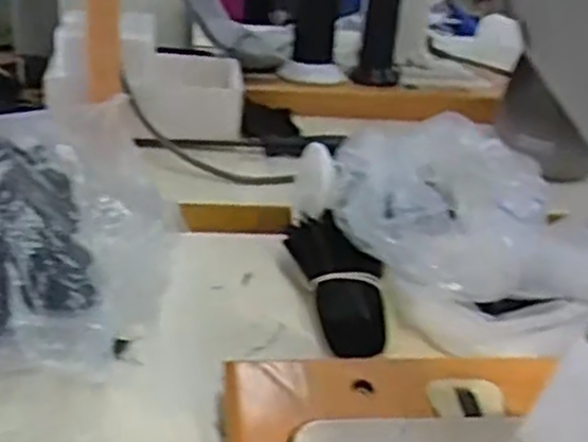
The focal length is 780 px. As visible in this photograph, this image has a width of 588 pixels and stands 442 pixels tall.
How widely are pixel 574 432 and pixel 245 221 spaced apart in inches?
15.74

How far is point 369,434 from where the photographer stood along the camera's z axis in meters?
0.433

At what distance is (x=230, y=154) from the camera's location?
0.734 metres

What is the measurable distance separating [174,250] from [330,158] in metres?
0.145

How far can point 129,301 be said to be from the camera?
20.37 inches

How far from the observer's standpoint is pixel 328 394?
1.508ft

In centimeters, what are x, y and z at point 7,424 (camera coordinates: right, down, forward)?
(-16.0, 11.4, 42.4)

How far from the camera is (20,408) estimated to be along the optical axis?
437 millimetres

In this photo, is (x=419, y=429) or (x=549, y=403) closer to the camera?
(x=549, y=403)

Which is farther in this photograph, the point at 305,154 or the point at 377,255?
the point at 305,154

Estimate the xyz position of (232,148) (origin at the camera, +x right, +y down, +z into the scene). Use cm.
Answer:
(-5.9, -6.9, 75.4)

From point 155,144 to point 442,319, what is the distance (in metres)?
0.318

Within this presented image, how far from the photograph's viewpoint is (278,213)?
66.5 centimetres

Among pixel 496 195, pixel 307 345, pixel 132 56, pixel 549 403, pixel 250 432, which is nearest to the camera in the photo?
pixel 549 403

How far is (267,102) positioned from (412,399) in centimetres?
45.4

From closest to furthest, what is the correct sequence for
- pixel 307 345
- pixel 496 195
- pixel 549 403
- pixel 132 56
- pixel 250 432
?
pixel 549 403
pixel 250 432
pixel 307 345
pixel 496 195
pixel 132 56

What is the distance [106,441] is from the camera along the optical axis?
0.437m

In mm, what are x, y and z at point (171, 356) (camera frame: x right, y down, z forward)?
(-81, 89, 506)

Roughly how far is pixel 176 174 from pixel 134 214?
162mm

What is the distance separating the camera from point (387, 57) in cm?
87.3

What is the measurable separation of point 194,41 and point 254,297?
0.380 meters

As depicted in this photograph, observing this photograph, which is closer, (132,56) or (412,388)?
(412,388)

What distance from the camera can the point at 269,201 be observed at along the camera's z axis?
0.671 m
